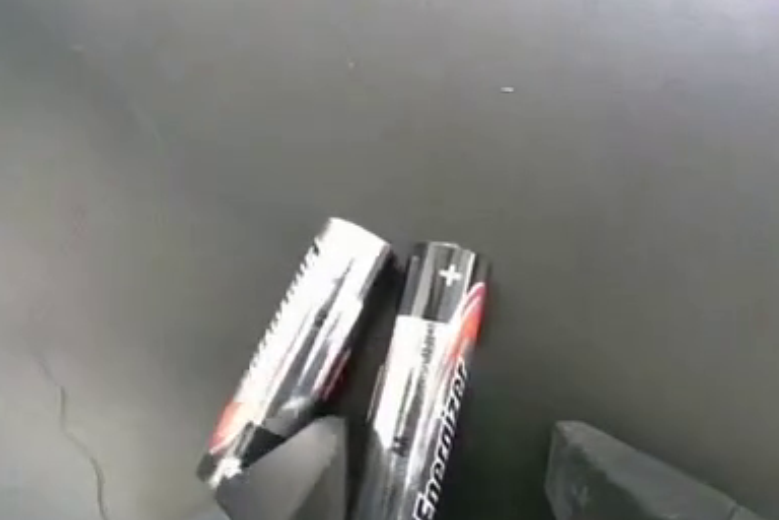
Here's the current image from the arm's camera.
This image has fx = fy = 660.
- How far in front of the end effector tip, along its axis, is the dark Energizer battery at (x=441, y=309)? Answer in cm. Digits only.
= 0.8
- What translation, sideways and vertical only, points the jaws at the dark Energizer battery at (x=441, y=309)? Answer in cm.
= left by 0.1, up by 2.3
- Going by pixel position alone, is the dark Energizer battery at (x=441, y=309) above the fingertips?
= yes
